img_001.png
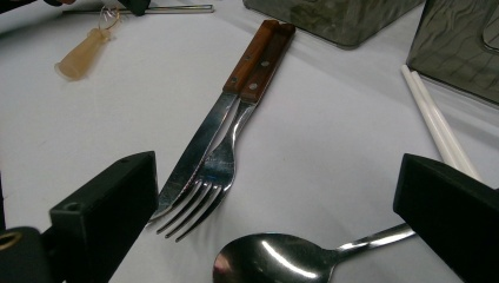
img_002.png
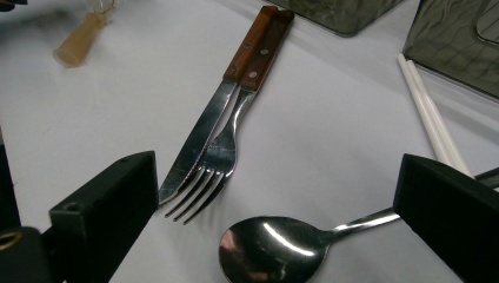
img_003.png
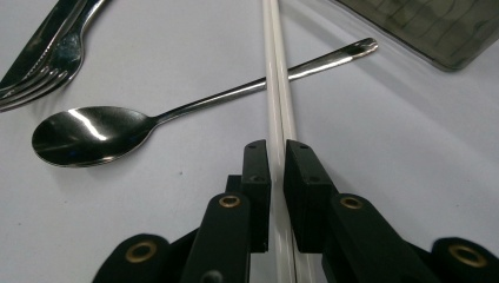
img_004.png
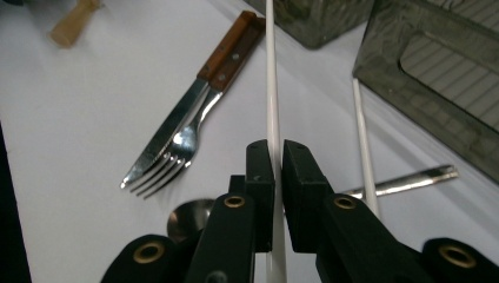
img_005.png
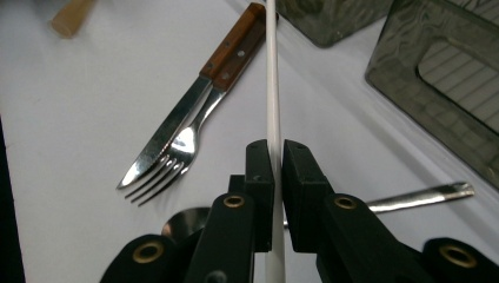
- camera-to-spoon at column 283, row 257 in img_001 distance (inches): 4.2
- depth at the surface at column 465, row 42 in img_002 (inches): 5.8
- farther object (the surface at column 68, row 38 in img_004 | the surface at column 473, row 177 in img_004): surface at column 68, row 38 in img_004
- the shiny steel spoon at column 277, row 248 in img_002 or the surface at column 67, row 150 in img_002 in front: shiny steel spoon at column 277, row 248 in img_002
